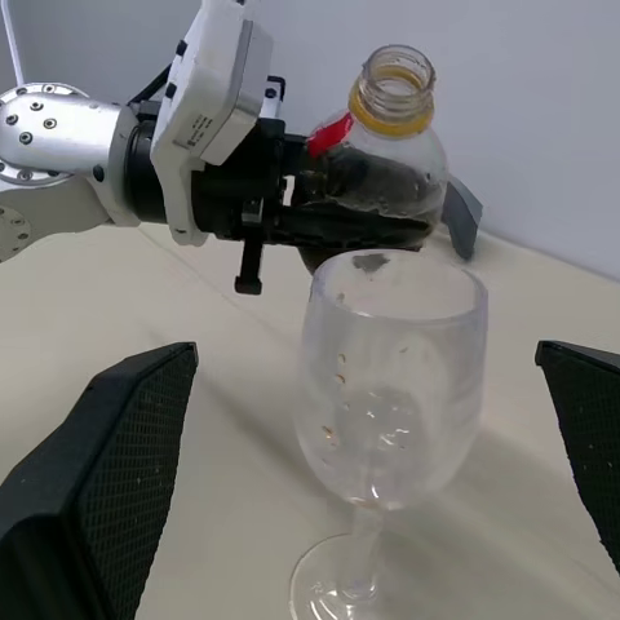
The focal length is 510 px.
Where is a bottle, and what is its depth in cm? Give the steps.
Pixel: (379, 158)
Opposite edges: (366, 211), (405, 45)
Apparent size = √((405 − 366)² + (211 − 45)²) = 171 px
True size ≈ 6.6 cm
Distance = focal length × true size / apparent size = 510 × 6.6 / 171 = 19.7 cm
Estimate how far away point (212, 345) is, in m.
0.44
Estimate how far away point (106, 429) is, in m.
0.07
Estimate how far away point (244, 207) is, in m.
0.23
